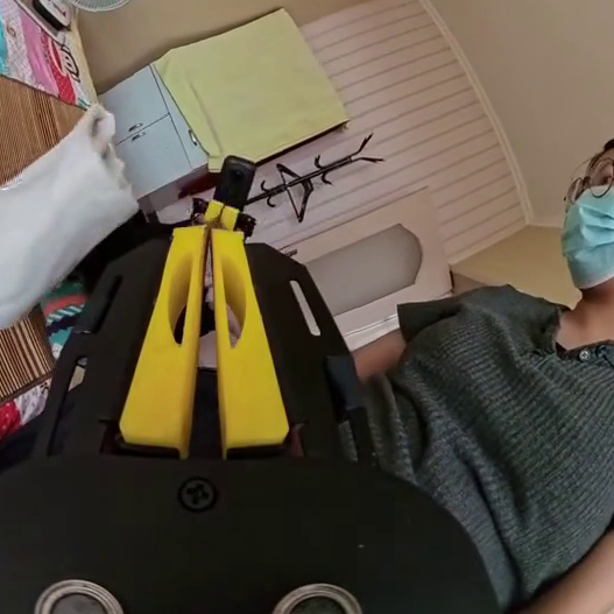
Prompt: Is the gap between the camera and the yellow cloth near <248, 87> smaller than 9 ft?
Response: Yes

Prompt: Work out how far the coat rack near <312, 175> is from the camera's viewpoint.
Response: 7.2 ft

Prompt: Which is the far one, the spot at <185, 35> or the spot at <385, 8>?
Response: The spot at <385, 8>

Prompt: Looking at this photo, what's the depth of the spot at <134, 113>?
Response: 5.5 ft

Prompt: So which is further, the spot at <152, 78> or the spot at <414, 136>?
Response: The spot at <414, 136>

